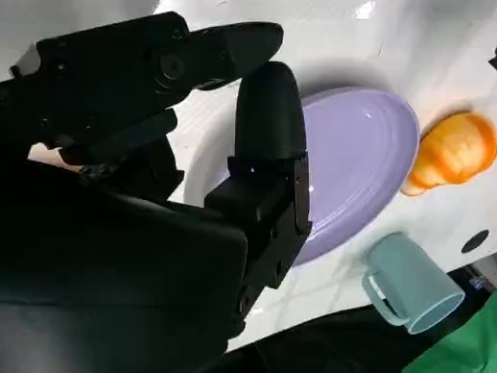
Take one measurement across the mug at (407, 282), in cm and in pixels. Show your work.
True size ≈ 8.8 cm
Edge pixels: (378, 311), (431, 259)
Size in pixels = sqrt((431 - 378)^2 + (311 - 259)^2) = 74 px
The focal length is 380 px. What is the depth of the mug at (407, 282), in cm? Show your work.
Distance = focal length * true size / size in pixels = 380 * 8.8 / 74 = 45.2 cm
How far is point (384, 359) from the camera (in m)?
0.865
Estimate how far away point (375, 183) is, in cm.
35.2
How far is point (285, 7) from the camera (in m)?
0.221
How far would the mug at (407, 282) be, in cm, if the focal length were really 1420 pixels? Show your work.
Distance = focal length * true size / size in pixels = 1420 * 8.8 / 74 = 168.9 cm
